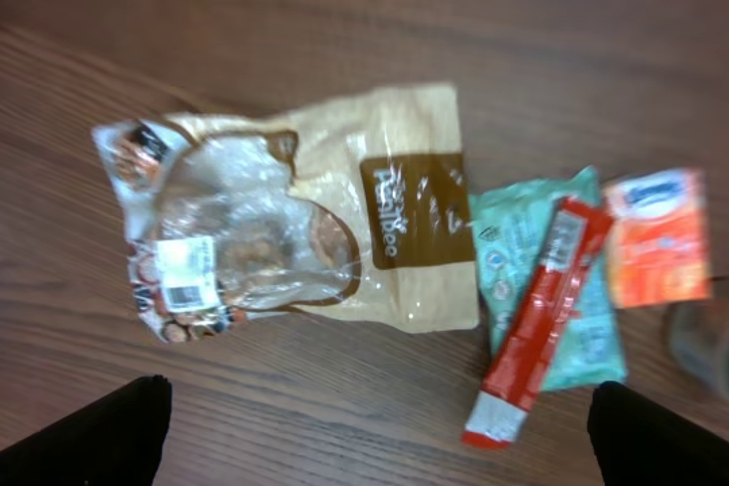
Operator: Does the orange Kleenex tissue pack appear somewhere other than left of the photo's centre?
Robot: Yes.
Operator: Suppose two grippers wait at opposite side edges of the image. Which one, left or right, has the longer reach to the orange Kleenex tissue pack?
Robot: Left.
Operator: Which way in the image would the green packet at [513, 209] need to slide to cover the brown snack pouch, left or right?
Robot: Left.
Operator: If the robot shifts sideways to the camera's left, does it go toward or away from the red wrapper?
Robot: Away from.
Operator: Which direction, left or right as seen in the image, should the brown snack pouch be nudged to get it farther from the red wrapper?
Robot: Left.
